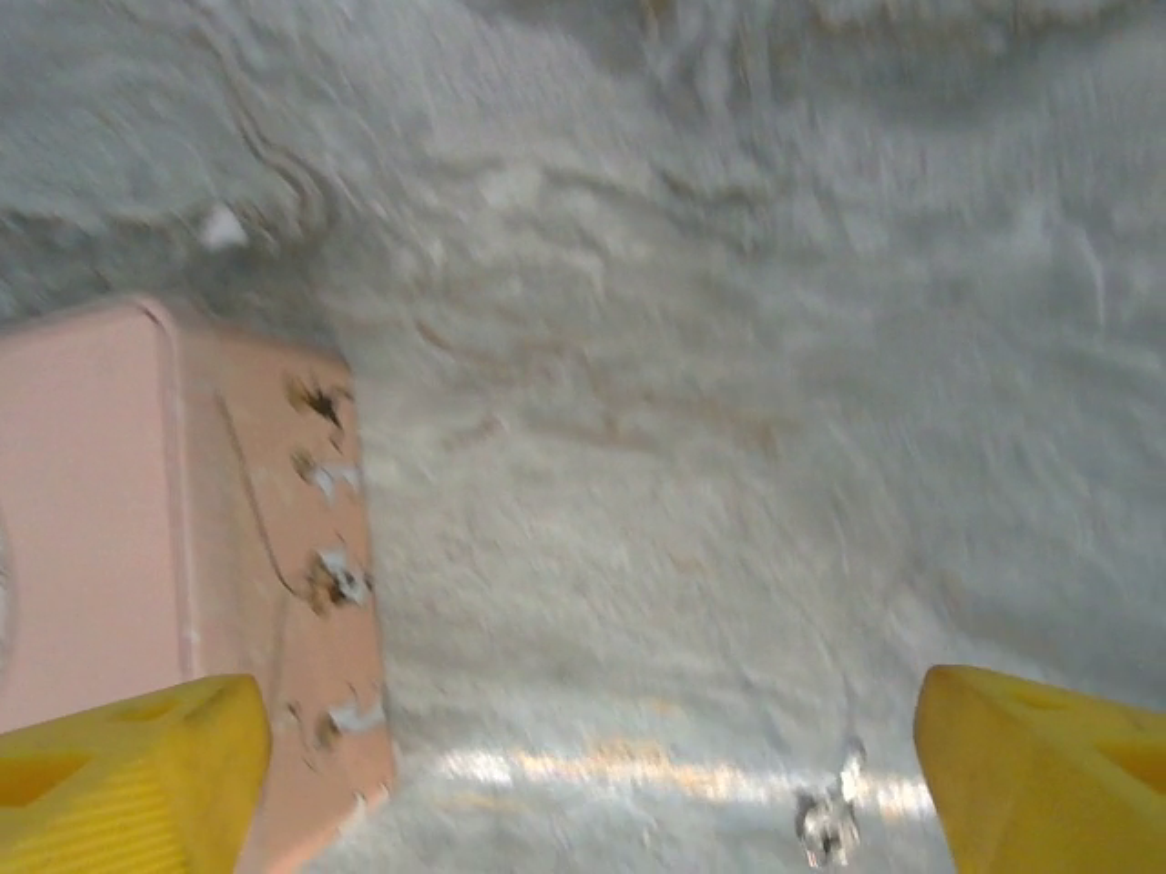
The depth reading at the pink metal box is nineteen centimetres.
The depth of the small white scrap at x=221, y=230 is thirty centimetres.
